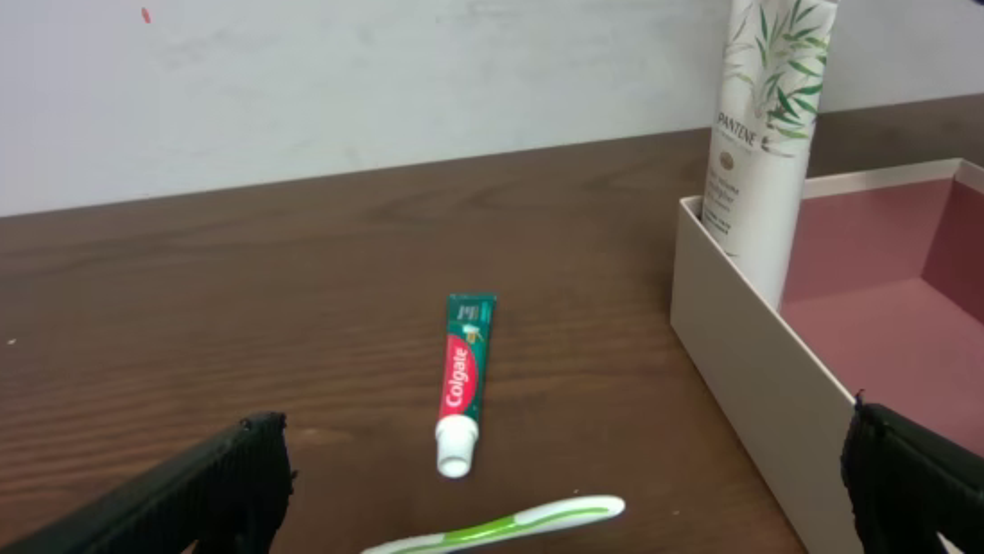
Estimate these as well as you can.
**What's the offset between my fingertips and the tube located at [784, 15], per axis of my own frame?**
Looks like 98mm right, 47mm up and 194mm forward.

**What's the offset between my fingertips and the toothbrush located at [572, 511], per axis of my own frame?**
Looks like 8mm right, 156mm down and 109mm forward.

